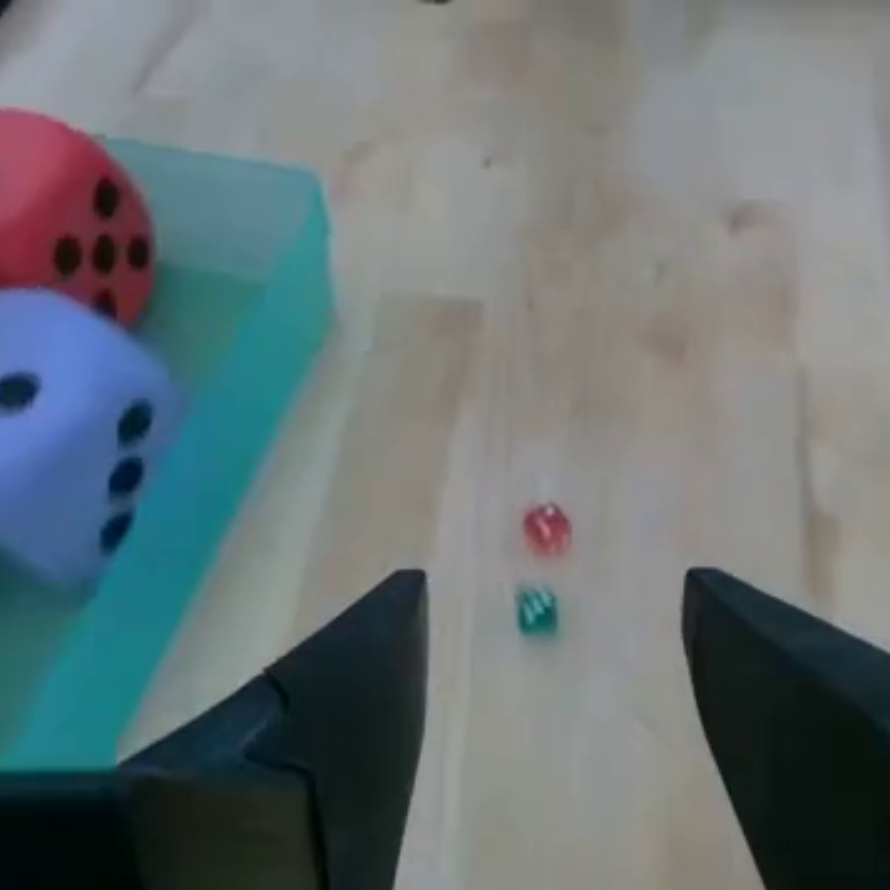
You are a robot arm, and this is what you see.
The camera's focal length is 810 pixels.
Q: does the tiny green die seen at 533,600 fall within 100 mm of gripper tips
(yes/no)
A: no
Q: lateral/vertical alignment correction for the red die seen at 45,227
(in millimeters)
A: left: 176 mm, up: 34 mm
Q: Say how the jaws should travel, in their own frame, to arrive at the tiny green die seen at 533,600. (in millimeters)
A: right: 8 mm, down: 92 mm, forward: 158 mm
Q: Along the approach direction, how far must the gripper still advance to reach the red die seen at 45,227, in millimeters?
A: ~217 mm
